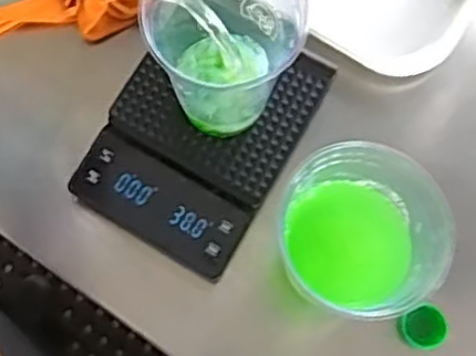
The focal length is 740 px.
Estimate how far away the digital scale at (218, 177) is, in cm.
56.7
